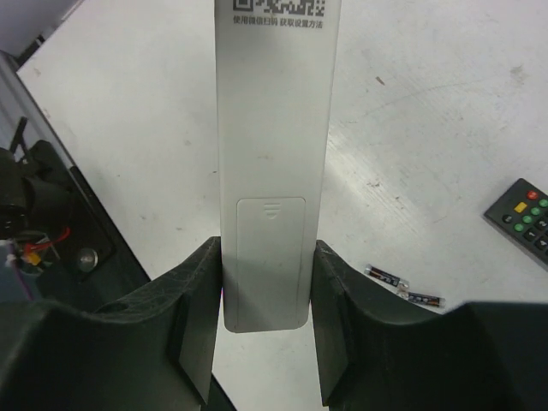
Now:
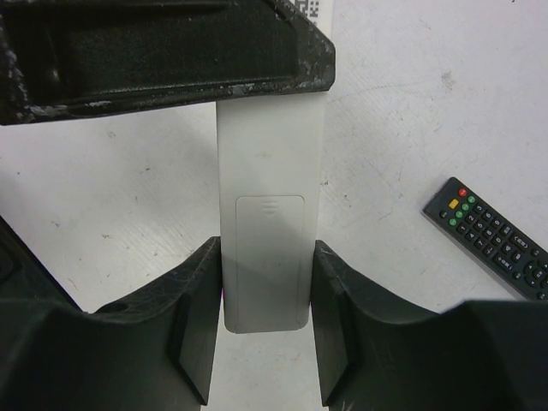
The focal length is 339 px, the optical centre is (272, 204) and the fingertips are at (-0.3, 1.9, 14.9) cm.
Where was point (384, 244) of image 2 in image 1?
[438, 249]
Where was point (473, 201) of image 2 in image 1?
[545, 205]
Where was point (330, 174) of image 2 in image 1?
[381, 176]
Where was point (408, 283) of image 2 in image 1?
[467, 293]
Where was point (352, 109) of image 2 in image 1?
[406, 111]
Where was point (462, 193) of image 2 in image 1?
[532, 195]
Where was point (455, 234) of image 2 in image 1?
[521, 240]
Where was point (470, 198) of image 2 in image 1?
[542, 201]
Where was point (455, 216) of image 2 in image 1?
[523, 221]
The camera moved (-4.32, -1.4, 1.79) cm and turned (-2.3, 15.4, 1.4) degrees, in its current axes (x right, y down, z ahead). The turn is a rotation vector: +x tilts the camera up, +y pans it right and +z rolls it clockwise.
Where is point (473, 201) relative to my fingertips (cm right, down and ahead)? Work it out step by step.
In image 1: (545, 205)
Lens distortion: small
Without the rotation = (545, 205) rotated by (2.3, -15.4, -1.4) degrees = (419, 188)
Shift in x = 419 - 473 = -54 px
Pixels from centre = 419 - 272 = 147 px
Depth = (focal length * move right - pixels from centre * move ahead) / shift = (339 * (-4.32) - 147 * 1.79) / (-54) = (-1464.48 - 263.13) / (-54) = -1727.61 / (-54) = 32.0 cm
Right of the camera ~ 19.3 cm
Down from the camera ~ -0.3 cm
From the fingertips = (right, down, depth) - fingertips = (19.3, -0.3, 32.0) - (-0.3, 1.9, 14.9) = (19.6, -2.2, 17.1) cm
If I closed now, would that point be between the fingertips? no
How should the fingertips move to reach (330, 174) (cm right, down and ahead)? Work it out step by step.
In image 1: (381, 176)
Lens distortion: small
Without the rotation = (381, 176) rotated by (2.3, -15.4, -1.4) degrees = (286, 162)
Shift in x = 286 - 330 = -44 px
Pixels from centre = 286 - 272 = 14 px
Depth = (focal length * move right - pixels from centre * move ahead) / shift = (339 * (-4.32) - 14 * 1.79) / (-44) = (-1464.48 - 25.06) / (-44) = -1489.54 / (-44) = 33.9 cm
Right of the camera = (x - centre x) * depth / focal length = (330 - 272) * 33.9 / 339 = 5.8 cm
Down from the camera = (y - centre y) * depth / focal length = (174 - 204) * 33.9 / 339 = -3.0 cm
From the fingertips = (right, down, depth) - fingertips = (5.8, -3.0, 33.9) - (-0.3, 1.9, 14.9) = (6.1, -4.9, 19.0) cm
If I closed now, would that point be between the fingertips? no
